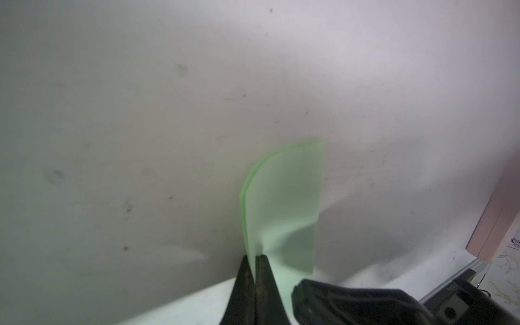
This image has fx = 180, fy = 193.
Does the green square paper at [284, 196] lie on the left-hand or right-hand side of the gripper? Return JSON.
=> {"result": "right"}
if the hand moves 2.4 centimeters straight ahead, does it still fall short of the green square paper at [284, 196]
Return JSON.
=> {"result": false}
